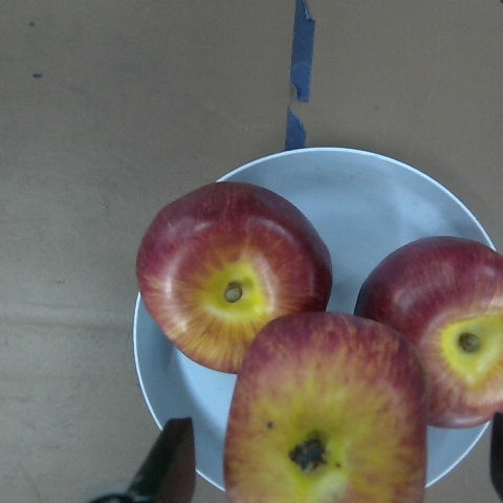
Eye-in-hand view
- the apple at (326,419) target offset from the gripper tips: left by 0.6 centimeters, up by 1.8 centimeters, back by 3.2 centimeters
